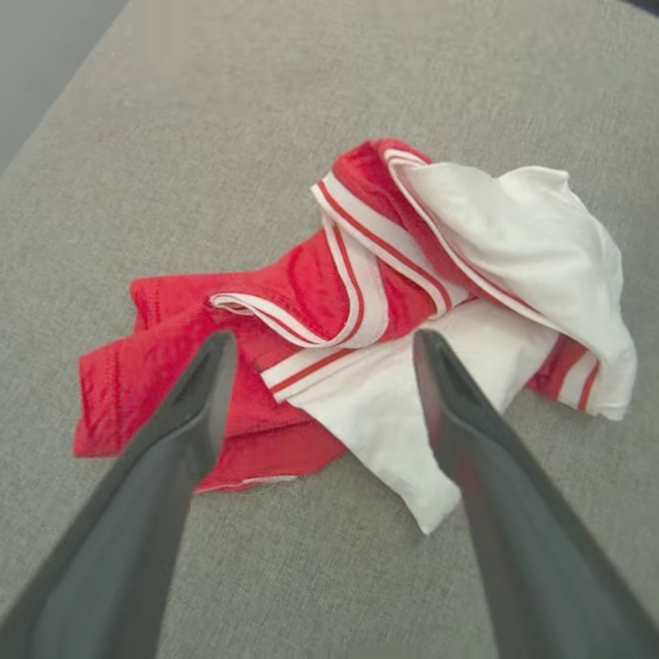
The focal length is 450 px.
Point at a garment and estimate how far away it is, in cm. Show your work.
Pixel: (363, 274)
Endpoints: (131, 285), (634, 377)
Span in the image = √((634 − 131)² + (377 − 285)²) = 511 px
Real span ≈ 24.7 cm
Distance from the camera = focal length × real span / span in the image = 450 × 24.7 / 511 = 21.8 cm
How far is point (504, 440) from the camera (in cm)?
7.3
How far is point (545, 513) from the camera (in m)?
0.061
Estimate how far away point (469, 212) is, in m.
0.173
